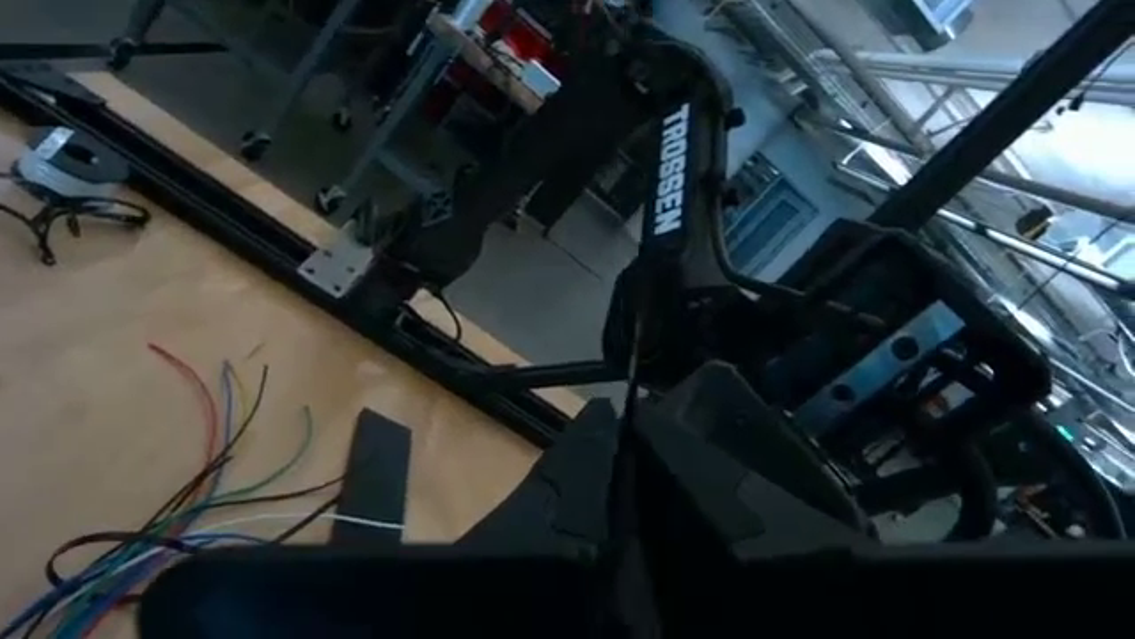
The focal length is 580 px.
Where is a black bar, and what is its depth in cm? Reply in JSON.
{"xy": [1096, 34], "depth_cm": 51.1}
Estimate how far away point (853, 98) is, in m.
4.729
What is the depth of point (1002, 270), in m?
4.343
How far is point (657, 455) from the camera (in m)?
0.083
